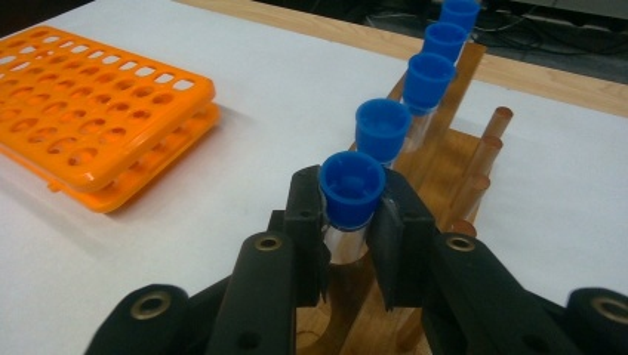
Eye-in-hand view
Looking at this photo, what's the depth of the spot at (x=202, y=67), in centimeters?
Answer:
36.0 centimeters.
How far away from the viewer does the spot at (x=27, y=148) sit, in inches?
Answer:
8.2 inches.
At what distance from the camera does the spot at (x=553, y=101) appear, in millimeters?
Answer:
296 millimeters.
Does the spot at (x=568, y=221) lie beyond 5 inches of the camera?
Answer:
Yes.
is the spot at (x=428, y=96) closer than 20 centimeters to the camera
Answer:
Yes.
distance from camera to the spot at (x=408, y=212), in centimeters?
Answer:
7.5 centimeters.
